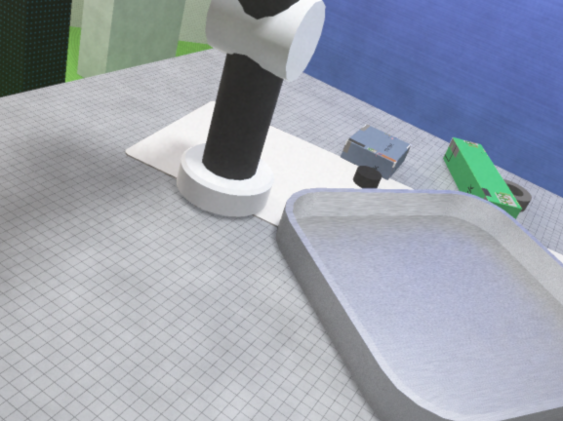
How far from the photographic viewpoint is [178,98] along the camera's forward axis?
2.707ft

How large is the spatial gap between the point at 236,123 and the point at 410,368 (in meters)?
0.28

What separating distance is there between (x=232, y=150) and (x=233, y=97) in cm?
5.5

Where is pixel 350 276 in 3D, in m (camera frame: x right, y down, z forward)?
(0.069, 0.065, 0.587)

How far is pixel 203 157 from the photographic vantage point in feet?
2.04

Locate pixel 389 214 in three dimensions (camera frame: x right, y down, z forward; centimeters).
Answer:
(13.0, 0.5, 70.7)

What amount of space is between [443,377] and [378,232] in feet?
0.67

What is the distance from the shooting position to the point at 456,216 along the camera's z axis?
750mm

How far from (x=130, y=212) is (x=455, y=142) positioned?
20.03 inches

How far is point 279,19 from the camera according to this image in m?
0.51

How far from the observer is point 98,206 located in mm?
577

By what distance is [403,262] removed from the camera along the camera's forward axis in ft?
2.08

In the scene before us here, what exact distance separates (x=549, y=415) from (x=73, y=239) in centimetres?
42.4

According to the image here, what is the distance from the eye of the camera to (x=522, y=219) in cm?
81.0

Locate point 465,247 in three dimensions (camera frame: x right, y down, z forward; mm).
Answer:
(217, 43, 696)

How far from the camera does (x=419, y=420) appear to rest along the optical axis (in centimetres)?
43.1

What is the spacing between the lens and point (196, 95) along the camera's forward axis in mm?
853

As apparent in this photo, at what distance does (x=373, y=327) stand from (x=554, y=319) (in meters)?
0.23
